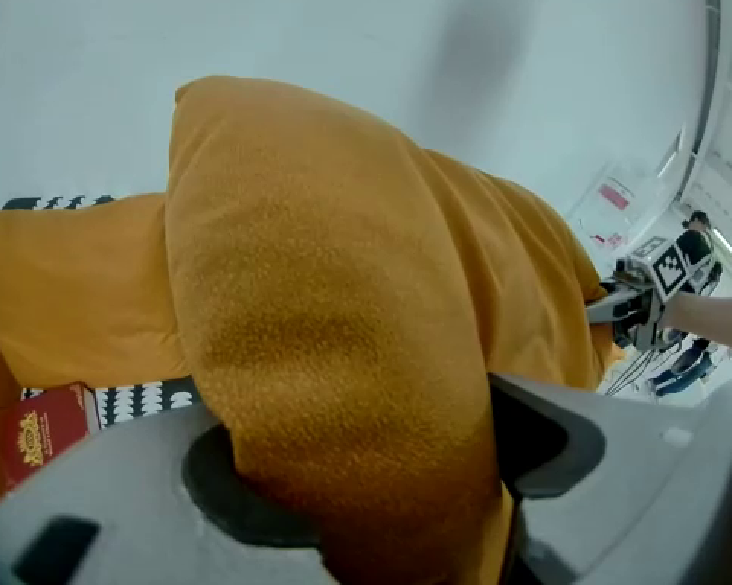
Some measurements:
Question: Is the point at (497, 134) less than 110 cm away from where the picture was taken?
Answer: Yes

Question: Order the point at (609, 308) and the point at (536, 81) by distance to the camera: which is closest?
Answer: The point at (609, 308)

Question: Depth estimate for the point at (453, 122), please.
Answer: Approximately 42.6 cm

Question: Which is further into the scene, the point at (603, 239) or the point at (583, 116)?
Answer: The point at (603, 239)

